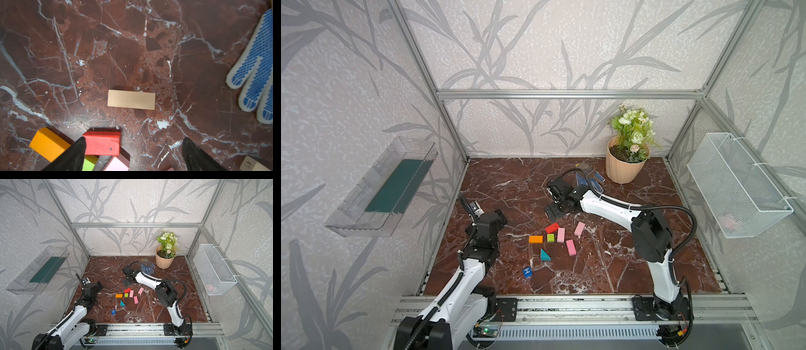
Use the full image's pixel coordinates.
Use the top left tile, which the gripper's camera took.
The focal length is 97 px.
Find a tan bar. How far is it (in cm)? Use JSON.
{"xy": [131, 99], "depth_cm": 15.4}
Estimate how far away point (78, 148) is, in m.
0.081
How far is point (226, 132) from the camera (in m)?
0.164
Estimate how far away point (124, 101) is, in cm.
15.5
